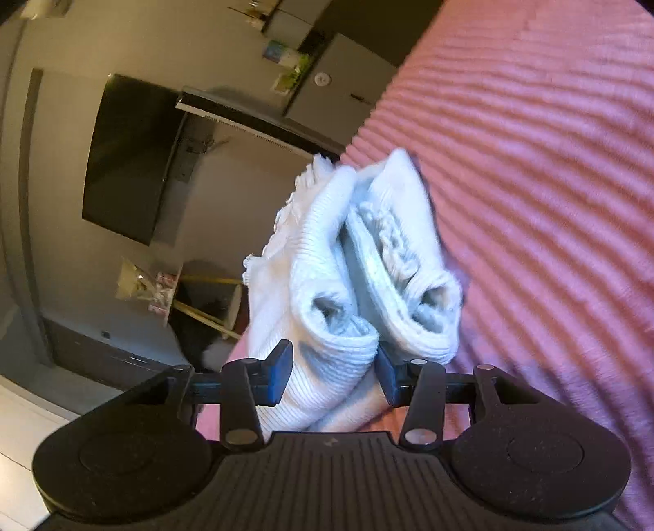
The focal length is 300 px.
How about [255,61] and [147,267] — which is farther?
[147,267]

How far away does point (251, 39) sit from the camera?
1.049 metres

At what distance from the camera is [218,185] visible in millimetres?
1622

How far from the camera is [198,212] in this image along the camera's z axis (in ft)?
5.619

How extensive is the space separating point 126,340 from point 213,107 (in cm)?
233.0

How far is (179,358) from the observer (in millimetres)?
2588

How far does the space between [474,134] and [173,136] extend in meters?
1.613

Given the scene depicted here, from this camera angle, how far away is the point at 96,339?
2.314 meters

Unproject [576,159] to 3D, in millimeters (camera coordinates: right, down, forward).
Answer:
(111, -55, 98)

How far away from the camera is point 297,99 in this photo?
38.62 inches

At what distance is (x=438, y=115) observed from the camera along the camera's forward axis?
0.627 feet

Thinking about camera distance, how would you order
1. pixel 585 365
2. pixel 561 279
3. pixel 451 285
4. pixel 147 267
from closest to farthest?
pixel 585 365 → pixel 561 279 → pixel 451 285 → pixel 147 267

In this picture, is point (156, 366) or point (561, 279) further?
point (156, 366)

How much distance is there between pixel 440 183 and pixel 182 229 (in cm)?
191.4

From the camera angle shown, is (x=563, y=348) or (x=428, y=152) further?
(x=428, y=152)

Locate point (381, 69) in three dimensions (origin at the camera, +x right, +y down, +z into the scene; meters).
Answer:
(0.181, -0.789, 0.932)

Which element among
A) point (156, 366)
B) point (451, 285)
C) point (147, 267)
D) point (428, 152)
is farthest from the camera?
point (156, 366)

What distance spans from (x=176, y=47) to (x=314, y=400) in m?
1.630

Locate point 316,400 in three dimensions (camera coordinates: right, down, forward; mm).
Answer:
(-8, 57, 139)

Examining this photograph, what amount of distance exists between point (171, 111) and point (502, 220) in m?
1.631

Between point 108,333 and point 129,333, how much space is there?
250 millimetres

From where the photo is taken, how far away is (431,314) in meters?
0.142

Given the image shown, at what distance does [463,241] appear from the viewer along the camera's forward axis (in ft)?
0.501
